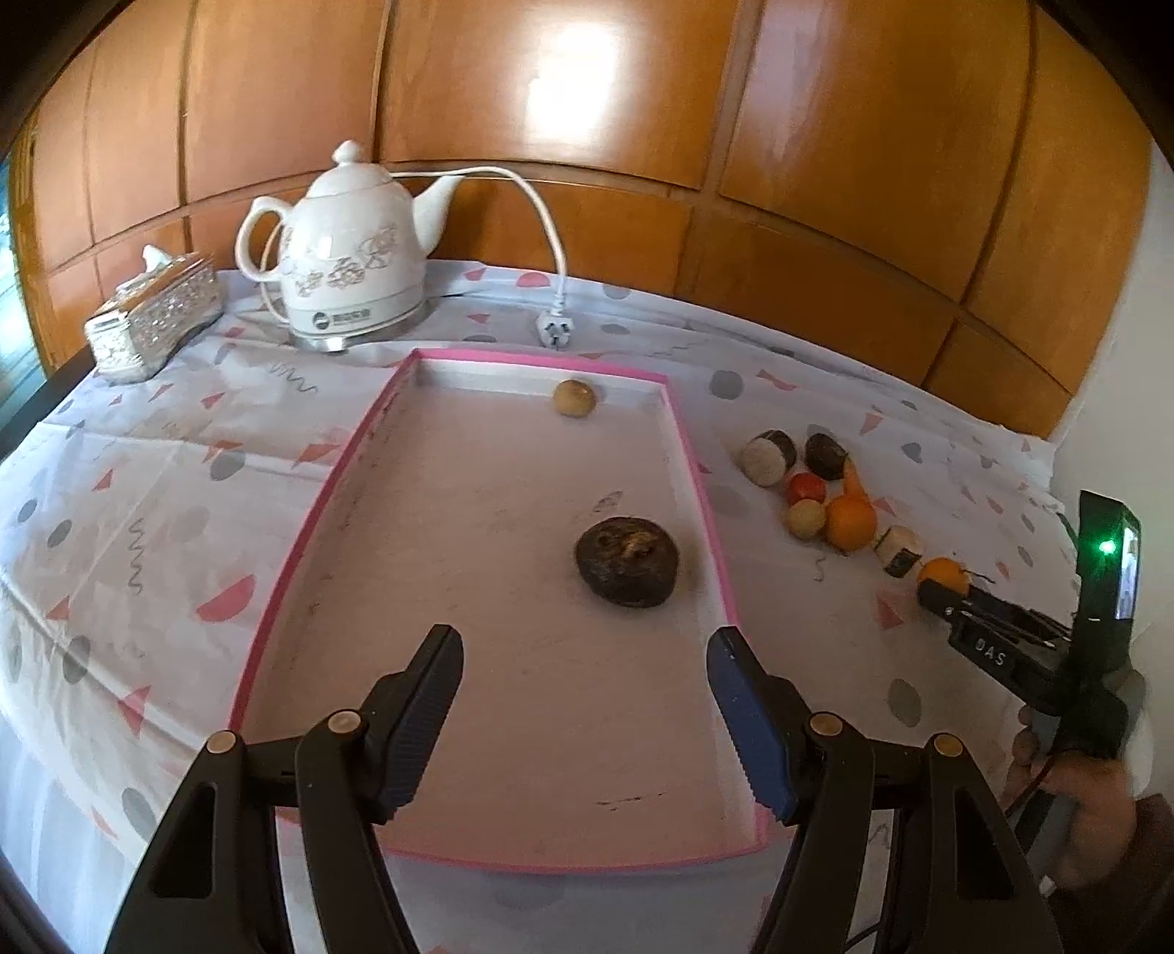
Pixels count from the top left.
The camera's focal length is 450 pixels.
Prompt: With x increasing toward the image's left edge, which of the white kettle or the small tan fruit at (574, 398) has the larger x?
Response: The white kettle

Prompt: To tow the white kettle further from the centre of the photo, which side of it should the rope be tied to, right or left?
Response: Left

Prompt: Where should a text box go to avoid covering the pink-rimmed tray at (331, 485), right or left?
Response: Right

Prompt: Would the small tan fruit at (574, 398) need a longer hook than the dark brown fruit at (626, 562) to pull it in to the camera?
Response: Yes

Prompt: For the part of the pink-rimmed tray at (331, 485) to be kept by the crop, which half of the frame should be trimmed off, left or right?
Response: Right

